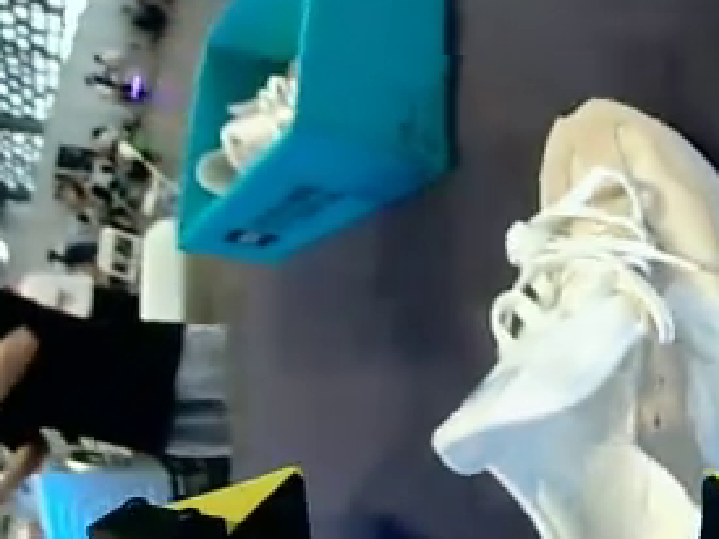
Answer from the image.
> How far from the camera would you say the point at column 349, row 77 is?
Roughly 389 millimetres from the viewpoint.
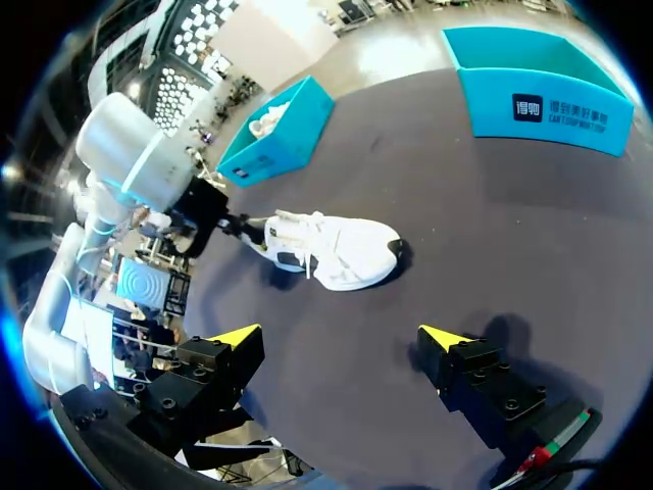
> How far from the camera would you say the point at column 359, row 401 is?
Roughly 258 millimetres from the viewpoint.
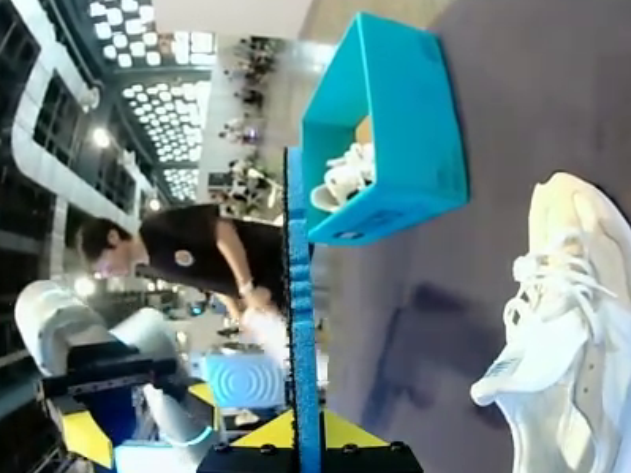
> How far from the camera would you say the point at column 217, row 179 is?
Roughly 7223 millimetres from the viewpoint.
